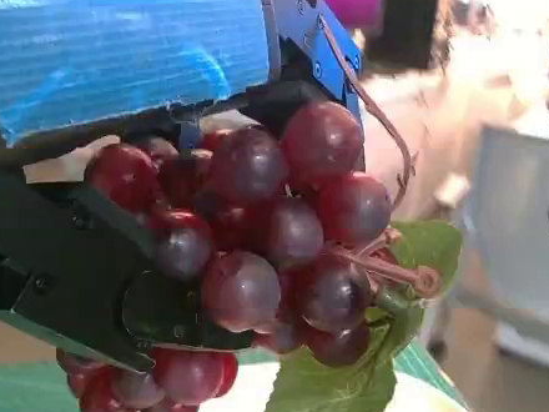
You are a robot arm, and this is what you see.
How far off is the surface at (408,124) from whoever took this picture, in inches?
79.7 in
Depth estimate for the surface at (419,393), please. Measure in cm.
30.0 cm
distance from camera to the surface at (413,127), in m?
2.055 m
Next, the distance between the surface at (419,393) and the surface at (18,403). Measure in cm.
27.7 cm
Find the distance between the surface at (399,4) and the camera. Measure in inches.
71.1 in
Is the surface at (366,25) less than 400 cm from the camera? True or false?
true
